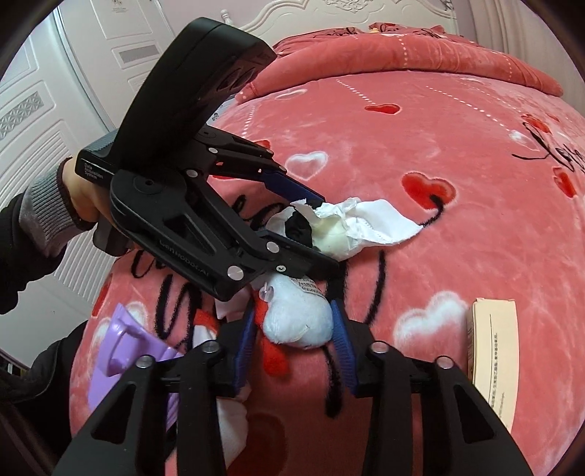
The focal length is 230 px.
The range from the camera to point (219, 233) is 10.6 centimeters.
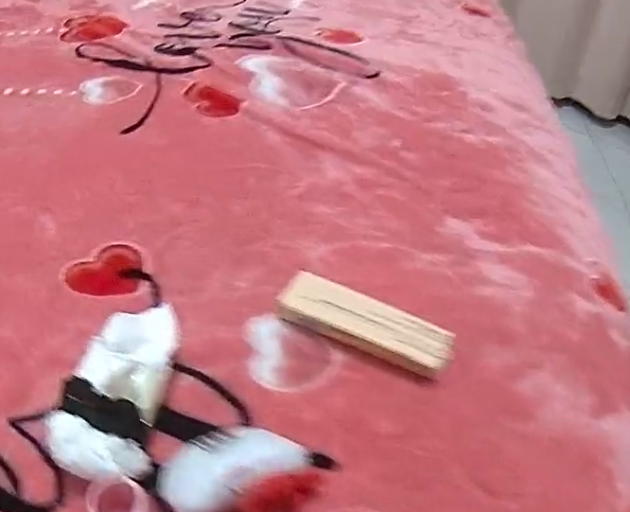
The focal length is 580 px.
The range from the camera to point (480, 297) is 35.7 centimeters.
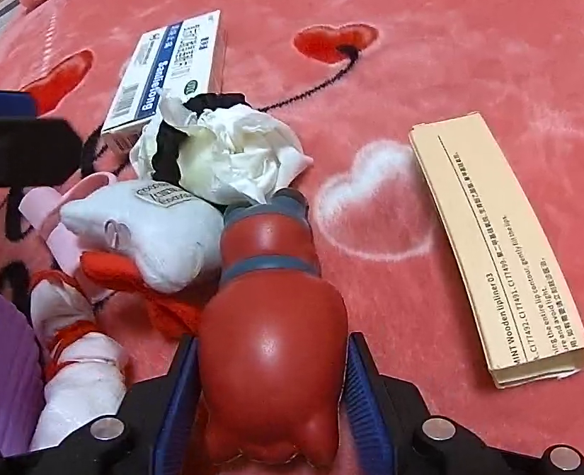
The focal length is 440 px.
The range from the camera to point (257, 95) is 20.8 centimeters.
